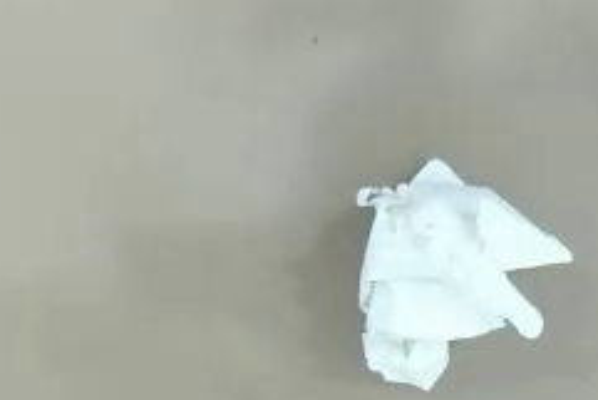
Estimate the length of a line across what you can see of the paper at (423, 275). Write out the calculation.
True size ≈ 5.4 cm
Endpoints: (361, 305), (531, 224)
Size in pixels = sqrt((531 - 361)^2 + (305 - 224)^2) = 188 px
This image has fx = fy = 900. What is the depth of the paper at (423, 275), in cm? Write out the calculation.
Distance from the camera = focal length * true size / size in pixels = 900 * 5.4 / 188 = 25.9 cm
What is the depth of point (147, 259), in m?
0.277
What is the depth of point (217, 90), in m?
0.261
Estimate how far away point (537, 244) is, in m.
0.260
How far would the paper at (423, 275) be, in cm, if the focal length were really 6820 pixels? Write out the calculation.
Distance from the camera = focal length * true size / size in pixels = 6820 * 5.4 / 188 = 195.9 cm
